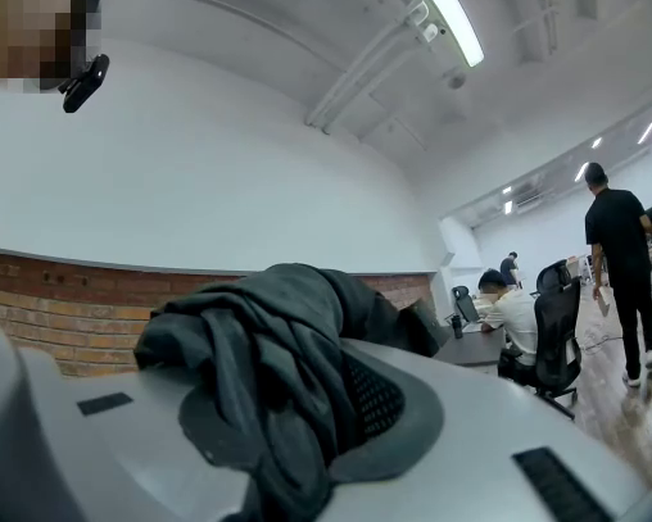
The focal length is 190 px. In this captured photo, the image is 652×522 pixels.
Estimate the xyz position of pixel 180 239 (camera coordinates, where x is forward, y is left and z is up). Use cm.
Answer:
(66.0, 58.1, 7.5)

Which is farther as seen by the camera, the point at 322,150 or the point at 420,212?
the point at 420,212

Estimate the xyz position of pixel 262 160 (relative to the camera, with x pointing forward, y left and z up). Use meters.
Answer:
(1.023, 0.378, 0.589)

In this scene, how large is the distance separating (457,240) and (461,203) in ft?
5.365

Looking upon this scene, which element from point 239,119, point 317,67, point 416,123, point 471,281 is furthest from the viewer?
point 471,281

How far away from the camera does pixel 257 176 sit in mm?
973

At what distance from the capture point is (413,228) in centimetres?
214.9

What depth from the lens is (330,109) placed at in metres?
1.328

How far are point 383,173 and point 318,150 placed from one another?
99.0 cm

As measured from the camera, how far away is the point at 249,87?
1103 mm

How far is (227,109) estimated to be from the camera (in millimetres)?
938

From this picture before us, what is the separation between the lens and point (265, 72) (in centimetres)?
111.8

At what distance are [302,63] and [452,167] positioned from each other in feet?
6.927

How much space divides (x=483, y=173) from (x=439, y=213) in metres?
0.732

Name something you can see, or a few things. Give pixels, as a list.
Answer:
- standing person [620, 278]

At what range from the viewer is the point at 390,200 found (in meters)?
1.966

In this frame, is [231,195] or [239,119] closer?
[231,195]

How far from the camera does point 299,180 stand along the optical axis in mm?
1178
